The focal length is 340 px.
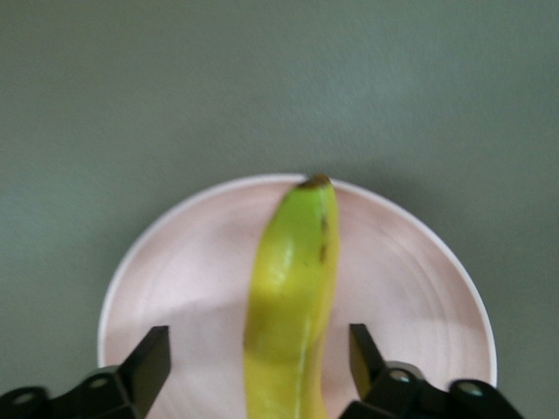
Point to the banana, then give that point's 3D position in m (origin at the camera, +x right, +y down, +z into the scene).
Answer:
(293,296), at (0.005, 0.037, 0.146)

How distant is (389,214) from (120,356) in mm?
165

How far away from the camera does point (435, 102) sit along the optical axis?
0.174 meters

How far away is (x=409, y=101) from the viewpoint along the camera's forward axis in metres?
0.175

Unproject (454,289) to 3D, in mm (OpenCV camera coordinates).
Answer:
(89, 41, 173)

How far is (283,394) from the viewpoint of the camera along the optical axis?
15.5cm

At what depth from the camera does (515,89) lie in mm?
170

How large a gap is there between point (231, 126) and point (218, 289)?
0.091m

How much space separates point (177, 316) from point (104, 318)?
1.49 inches

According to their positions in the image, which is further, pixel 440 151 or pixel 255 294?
pixel 440 151

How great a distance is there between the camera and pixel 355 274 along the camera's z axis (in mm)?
184

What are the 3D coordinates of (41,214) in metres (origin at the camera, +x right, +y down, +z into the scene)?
(-0.144, 0.002, 0.200)

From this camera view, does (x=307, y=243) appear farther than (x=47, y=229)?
No

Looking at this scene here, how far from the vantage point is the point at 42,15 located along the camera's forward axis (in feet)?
0.605

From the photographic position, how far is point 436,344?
0.183 meters

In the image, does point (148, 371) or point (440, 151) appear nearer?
point (148, 371)

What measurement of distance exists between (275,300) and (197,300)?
6.4cm

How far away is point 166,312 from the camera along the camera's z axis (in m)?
0.190
